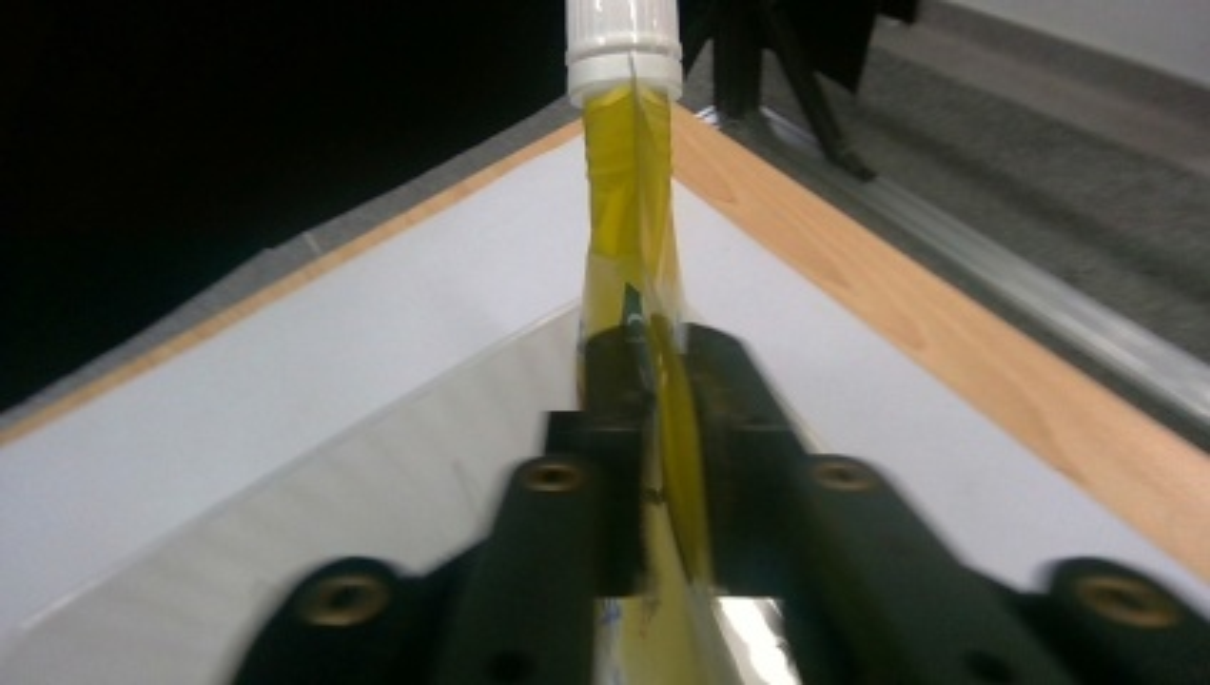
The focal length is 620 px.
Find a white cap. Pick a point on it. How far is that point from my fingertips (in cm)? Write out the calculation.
Where the fingertips would meet: pixel (652, 389), depth ≈ 11.2 cm
White cap: pixel (623, 35), depth ≈ 9.1 cm
Ahead = object depth − fingertip depth = 9.1 − 11.2 = -2.1 cm
Right of the fingertips ≈ -0.6 cm
Down from the fingertips ≈ -5.4 cm
Straight-line distance = √(ahead² + right² + down²) = √((-2.1)² + (-0.6)² + (-5.4)²) = 5.8 cm
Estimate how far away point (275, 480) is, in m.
0.19
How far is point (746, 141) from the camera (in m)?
1.40
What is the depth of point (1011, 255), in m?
1.10
